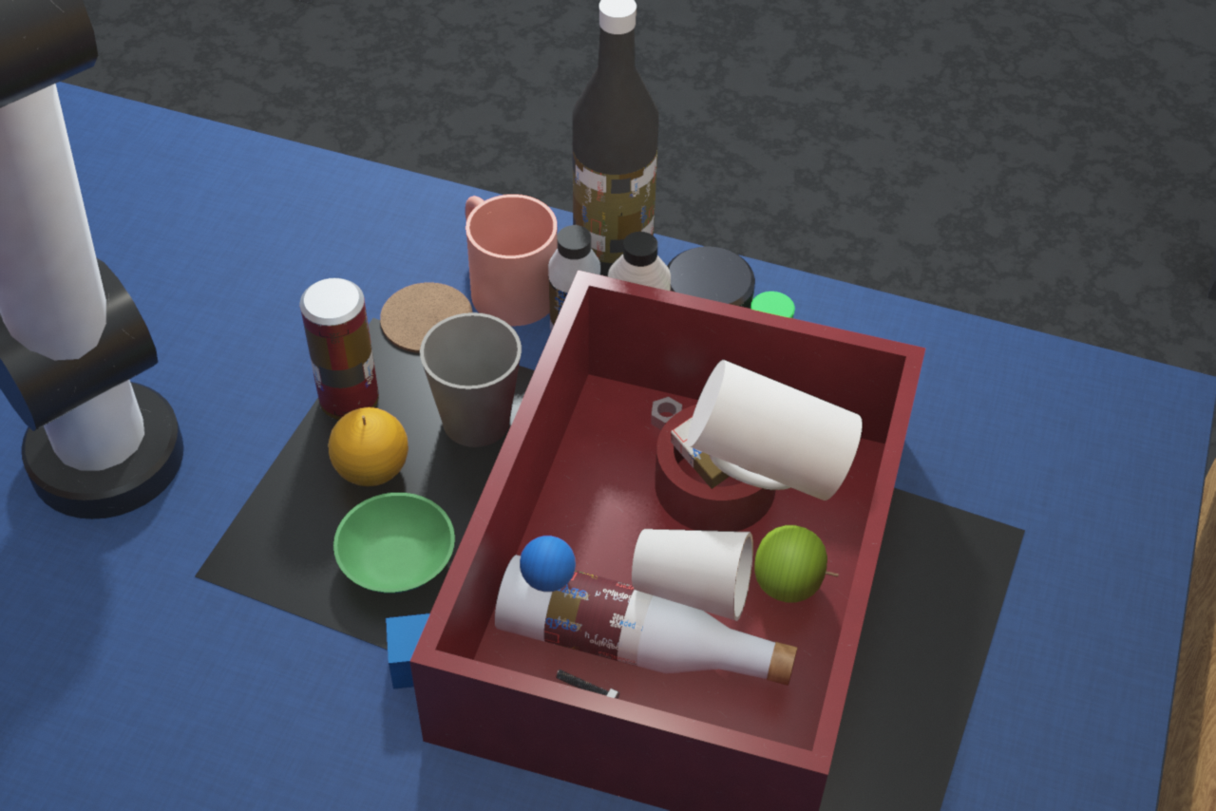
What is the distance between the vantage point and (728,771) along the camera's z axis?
44.00 inches

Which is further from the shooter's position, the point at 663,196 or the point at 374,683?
the point at 663,196

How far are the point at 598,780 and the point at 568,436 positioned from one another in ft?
1.103

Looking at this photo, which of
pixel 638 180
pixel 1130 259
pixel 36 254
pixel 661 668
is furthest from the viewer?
pixel 1130 259

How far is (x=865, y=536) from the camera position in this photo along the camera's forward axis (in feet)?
3.949

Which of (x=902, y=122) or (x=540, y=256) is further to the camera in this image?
(x=902, y=122)

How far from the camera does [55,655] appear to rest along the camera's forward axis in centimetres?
126.8

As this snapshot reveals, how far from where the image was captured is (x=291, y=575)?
1317 millimetres

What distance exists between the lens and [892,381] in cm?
134.5

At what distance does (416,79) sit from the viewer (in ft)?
9.901

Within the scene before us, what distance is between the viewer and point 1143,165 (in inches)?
113.72

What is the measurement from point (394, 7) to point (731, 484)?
2040 mm

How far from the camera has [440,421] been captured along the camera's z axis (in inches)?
55.97

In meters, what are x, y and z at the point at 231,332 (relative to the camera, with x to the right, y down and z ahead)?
(-0.348, -0.067, 1.486)

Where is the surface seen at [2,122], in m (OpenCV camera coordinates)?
(-0.375, -0.175, 0.994)

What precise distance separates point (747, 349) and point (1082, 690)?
387 mm

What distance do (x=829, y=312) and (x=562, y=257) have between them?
0.271m
